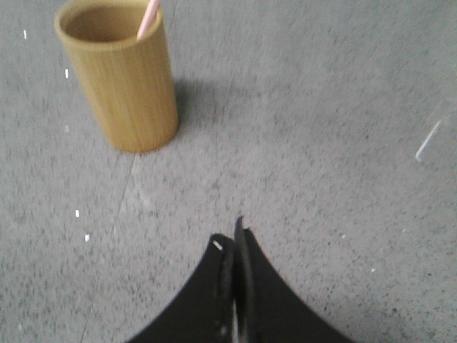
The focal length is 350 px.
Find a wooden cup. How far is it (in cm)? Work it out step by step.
Pixel: (123, 71)
Endpoints: (79, 80), (169, 67)
Size in pixels = √((169 - 79)² + (80 - 67)²) = 91 px
True size ≈ 7.5 cm
Distance from the camera = focal length · true size / size in pixels = 350 · 7.5 / 91 = 28.8 cm
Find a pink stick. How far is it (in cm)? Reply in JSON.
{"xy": [145, 21], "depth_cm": 27.8}
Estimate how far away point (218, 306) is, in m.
0.073
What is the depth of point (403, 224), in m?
0.312
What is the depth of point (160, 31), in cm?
27.7
